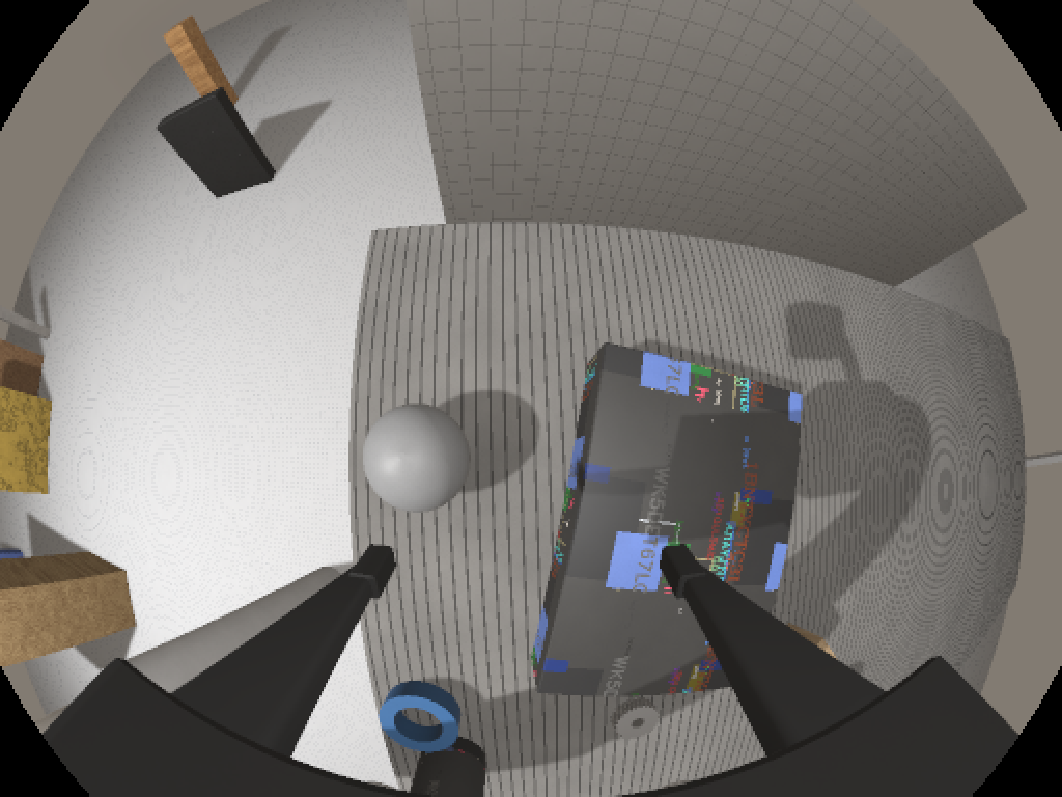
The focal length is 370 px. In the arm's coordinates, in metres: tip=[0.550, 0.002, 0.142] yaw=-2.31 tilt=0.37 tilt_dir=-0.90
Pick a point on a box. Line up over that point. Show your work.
Box: at (650, 495)
Where the gripper would land: (516, 518)
Offset right in the image ≈ 0.065 m
Offset up in the image ≈ 0.016 m
Image right, in the arm's axes = (cos(yaw), sin(yaw)) = (cos(-2.31), sin(-2.31)) = (-0.674, -0.739)
Image up, in the arm's axes = (-sin(yaw), cos(yaw)) = (0.739, -0.674)
Move = offset right · image right + offset up · image up = 0.065 · (-0.674, -0.739) + 0.016 · (0.739, -0.674) = (-0.032, -0.059) m
New position = tip + move = (0.550, 0.002) + (-0.032, -0.059) = (0.518, -0.057) m
Distance to move = √((-0.032)² + (-0.059)²) = 0.067 m
Lined up to begin with (within 0.02 m)? 0.067 ≥ 0.02, so no
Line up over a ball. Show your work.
Ball: at (415, 457)
Where the gripper would land: (516, 518)
Offset right in the image ≈ -0.047 m
Offset up in the image ≈ 0.035 m
Image right, in the arm's axes = (cos(yaw), sin(yaw)) = (cos(-2.31), sin(-2.31)) = (-0.674, -0.739)
Image up, in the arm's axes = (-sin(yaw), cos(yaw)) = (0.739, -0.674)
Move = offset right · image right + offset up · image up = -0.047 · (-0.674, -0.739) + 0.035 · (0.739, -0.674) = (0.058, 0.011) m
New position = tip + move = (0.550, 0.002) + (0.058, 0.011) = (0.608, 0.013) m
Distance to move = √(0.058² + 0.011²) = 0.059 m
Lined up to begin with (within 0.02 m)? 0.059 ≥ 0.02, so no
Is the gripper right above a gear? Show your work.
Gear: at (635, 710)
Where the gripper would land: (516, 518)
Offset right in the image ≈ 0.078 m
Offset up in the image ≈ -0.142 m
Image right, in the arm's axes = (cos(yaw), sin(yaw)) = (cos(-2.31), sin(-2.31)) = (-0.674, -0.739)
Image up, in the arm's axes = (-sin(yaw), cos(yaw)) = (0.739, -0.674)
Move = offset right · image right + offset up · image up = 0.078 · (-0.674, -0.739) + (-0.142) · (0.739, -0.674) = (-0.158, 0.038) m
New position = tip + move = (0.550, 0.002) + (-0.158, 0.038) = (0.392, 0.040) m
Distance to move = √((-0.158)² + 0.038²) = 0.163 m
Lined up (within 0.02 m)? 0.163 ≥ 0.02, so no
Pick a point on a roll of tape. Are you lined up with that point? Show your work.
Roll of tape: at (417, 731)
Where the gripper would land: (516, 518)
Offset right in the image ≈ -0.068 m
Offset up in the image ≈ -0.157 m
Image right, in the arm's axes = (cos(yaw), sin(yaw)) = (cos(-2.31), sin(-2.31)) = (-0.674, -0.739)
Image up, in the arm's axes = (-sin(yaw), cos(yaw)) = (0.739, -0.674)
Move = offset right · image right + offset up · image up = -0.068 · (-0.674, -0.739) + (-0.157) · (0.739, -0.674) = (-0.070, 0.156) m
New position = tip + move = (0.550, 0.002) + (-0.070, 0.156) = (0.480, 0.158) m
Distance to move = √((-0.070)² + 0.156²) = 0.171 m
Lined up (within 0.02 m)? 0.171 ≥ 0.02, so no
